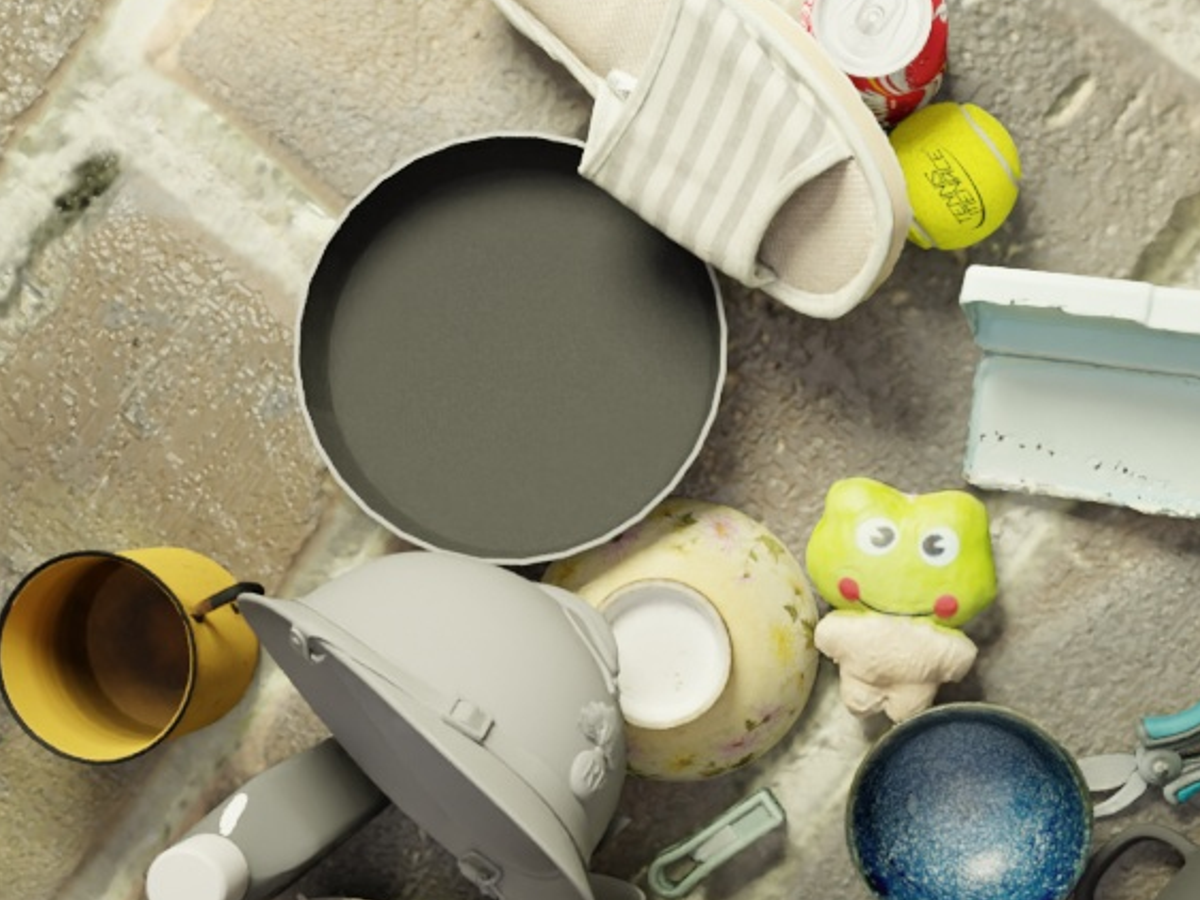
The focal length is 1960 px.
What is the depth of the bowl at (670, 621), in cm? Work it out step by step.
Endpoints: (650, 514), (759, 757)
True size ≈ 12.8 cm
Size in the image = sqrt((759 - 650)^2 + (757 - 514)^2) = 266 px
Depth = focal length * true size / size in the image = 1960 * 12.8 / 266 = 94.3 cm
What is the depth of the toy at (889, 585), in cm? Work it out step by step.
Endpoints: (894, 487), (894, 724)
True size ≈ 11.3 cm
Size in the image = 724 - 487 = 237 px
Depth = focal length * true size / size in the image = 1960 * 11.3 / 237 = 93.5 cm
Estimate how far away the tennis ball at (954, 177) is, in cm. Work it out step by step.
Endpoints: (951, 101), (951, 252)
True size ≈ 6.9 cm
Size in the image = 252 - 101 = 151 px
Depth = focal length * true size / size in the image = 1960 * 6.9 / 151 = 89.6 cm
